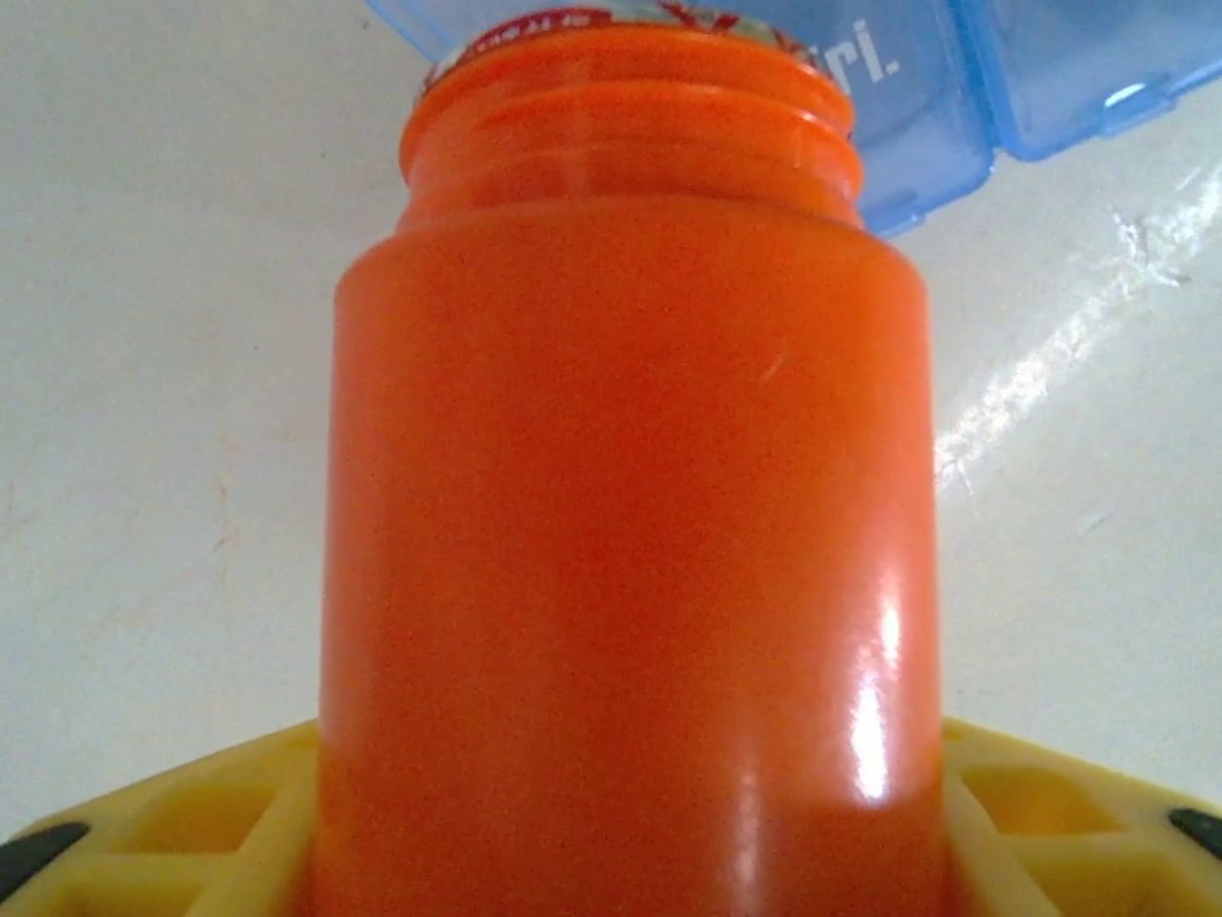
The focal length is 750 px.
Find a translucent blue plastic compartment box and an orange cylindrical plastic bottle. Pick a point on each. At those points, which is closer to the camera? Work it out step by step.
Translucent blue plastic compartment box: pixel (957, 81), depth: about 8.7 cm
Orange cylindrical plastic bottle: pixel (631, 635), depth: about 5.7 cm
Comparison: 5.7 < 8.7
Answer: orange cylindrical plastic bottle
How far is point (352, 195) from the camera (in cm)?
12.4
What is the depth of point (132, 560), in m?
0.168
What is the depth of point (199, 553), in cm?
16.4
